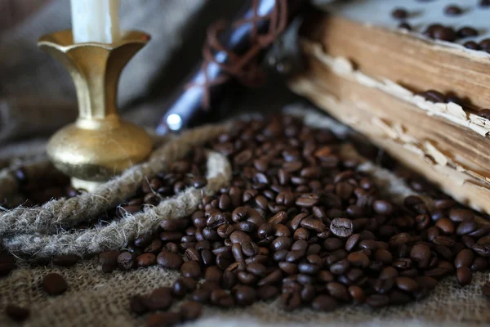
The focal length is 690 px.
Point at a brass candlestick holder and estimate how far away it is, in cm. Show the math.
Position in the image: (95, 110)
Endpoints: (94, 43), (97, 185)
Size in the image = √((97 - 94)² + (185 - 43)²) = 142 px
True size ≈ 7.1 cm
Depth = focal length · true size / size in the image = 690 · 7.1 / 142 = 34.5 cm
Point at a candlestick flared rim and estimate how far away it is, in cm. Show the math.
Position in the image: (69, 44)
Endpoints: (37, 42), (149, 39)
Size in the image = √((149 - 37)² + (42 - 39)²) = 112 px
True size ≈ 5.7 cm
Depth = focal length · true size / size in the image = 690 · 5.7 / 112 = 35.1 cm
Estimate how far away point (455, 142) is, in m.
0.349
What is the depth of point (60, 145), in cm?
34.6
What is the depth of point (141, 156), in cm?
36.0
